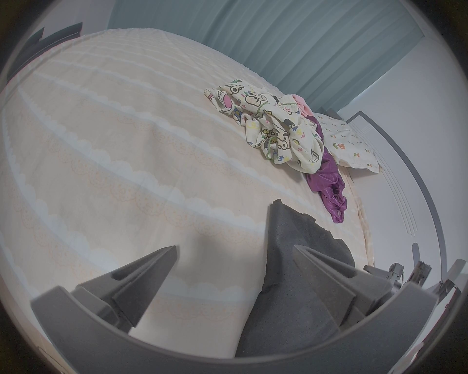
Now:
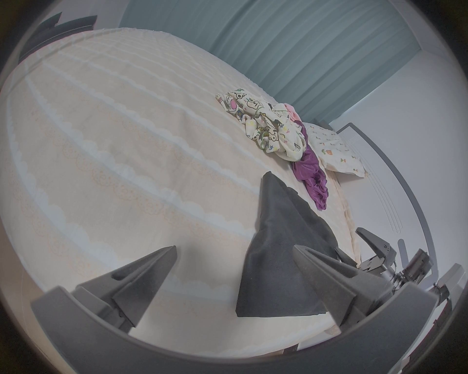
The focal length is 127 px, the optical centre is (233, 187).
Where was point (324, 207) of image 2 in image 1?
[341, 220]
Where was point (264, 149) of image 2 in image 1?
[271, 159]
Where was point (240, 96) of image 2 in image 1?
[235, 90]
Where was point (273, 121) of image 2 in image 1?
[282, 122]
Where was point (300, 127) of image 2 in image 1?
[315, 125]
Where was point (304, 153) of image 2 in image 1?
[322, 160]
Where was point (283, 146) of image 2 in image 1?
[296, 155]
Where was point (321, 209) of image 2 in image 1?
[338, 222]
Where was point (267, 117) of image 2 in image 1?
[274, 117]
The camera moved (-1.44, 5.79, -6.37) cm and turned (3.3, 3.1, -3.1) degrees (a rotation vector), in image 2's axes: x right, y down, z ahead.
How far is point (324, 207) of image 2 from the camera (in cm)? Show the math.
Match in image 1: (341, 220)
Lens distortion: too large to triangulate
Depth ≈ 35.5 cm
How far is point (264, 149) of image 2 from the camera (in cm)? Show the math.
Match in image 1: (271, 159)
Lens distortion: small
Corrected for the turn = (271, 159) rotated by (-3.3, -3.1, 3.1) degrees = (264, 169)
Disparity in y = 169 - 149 = 20 px
Pixels from centre = 169 - 187 = -18 px
Depth = (focal length * move down - pixels from centre * move ahead) / disparity = (127 * 5.79 - (-18) * (-6.37)) / 20 = (735.33 - 114.66) / 20 = 620.67 / 20 = 31.0 cm
